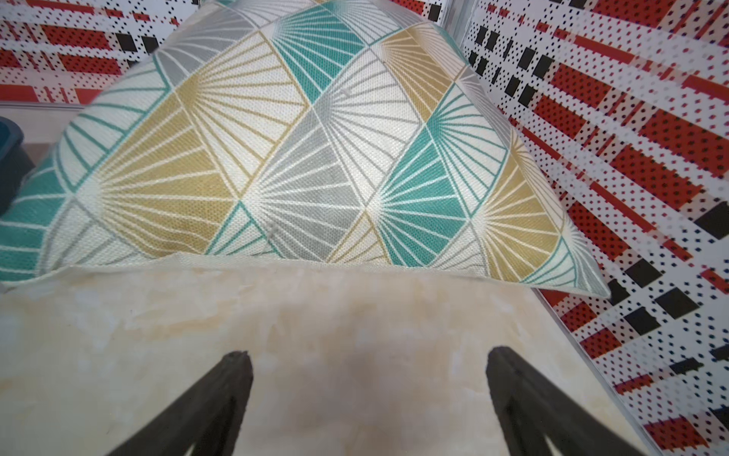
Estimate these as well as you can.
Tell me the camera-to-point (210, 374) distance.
About 8.1 centimeters.

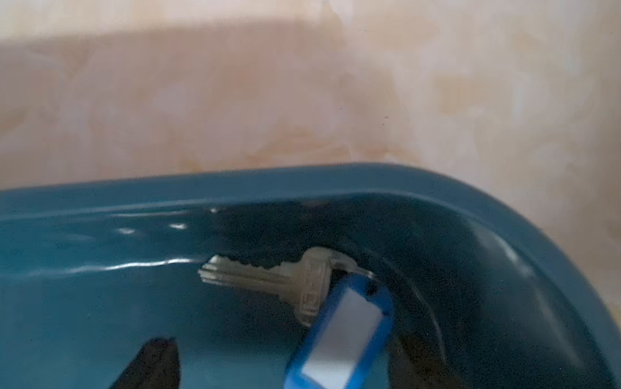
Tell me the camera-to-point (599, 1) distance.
About 15.6 centimeters.

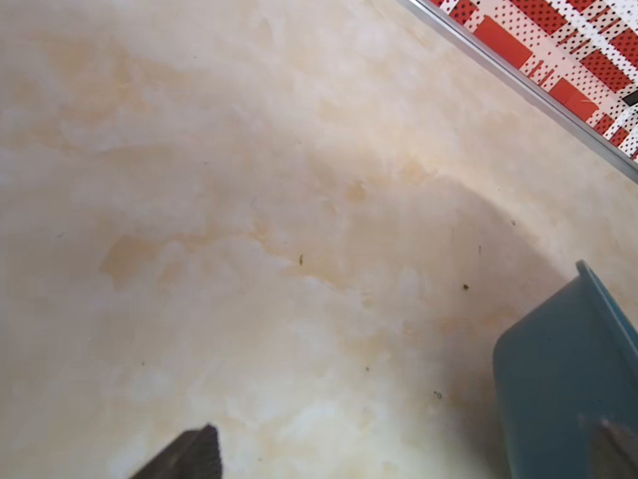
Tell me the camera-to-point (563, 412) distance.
About 15.0 centimeters.

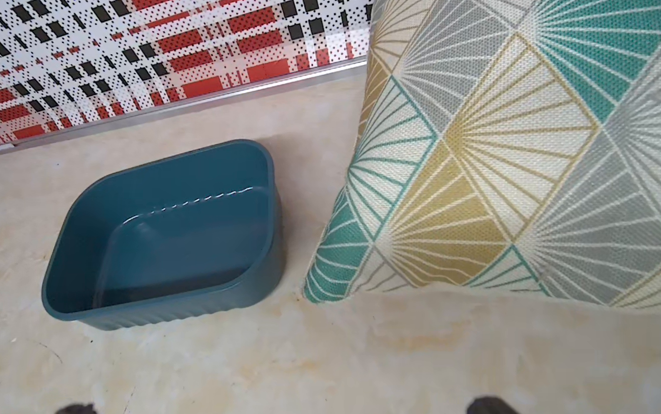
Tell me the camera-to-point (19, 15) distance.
About 51.2 centimeters.

